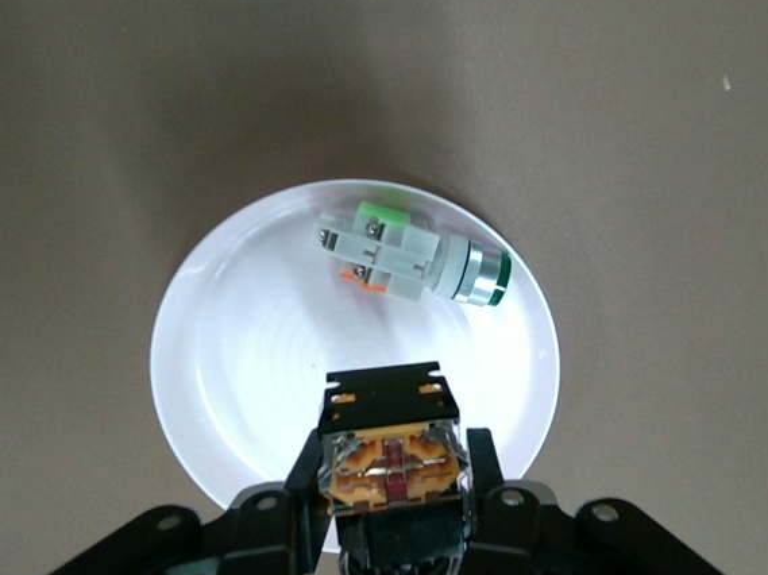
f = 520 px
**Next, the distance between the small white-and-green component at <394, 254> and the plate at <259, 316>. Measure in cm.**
They're about 8.2 centimeters apart.

